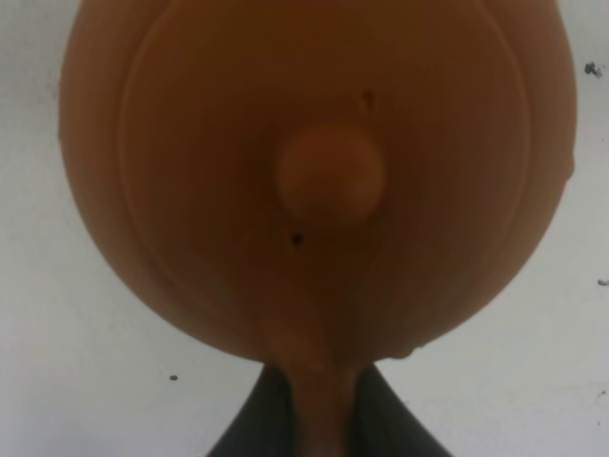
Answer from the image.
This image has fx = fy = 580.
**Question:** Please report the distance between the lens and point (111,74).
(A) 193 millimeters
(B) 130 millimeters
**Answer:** B

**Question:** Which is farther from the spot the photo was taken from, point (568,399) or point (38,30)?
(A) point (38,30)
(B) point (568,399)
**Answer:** B

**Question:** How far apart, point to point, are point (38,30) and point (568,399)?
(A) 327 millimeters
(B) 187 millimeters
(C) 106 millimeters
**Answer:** B

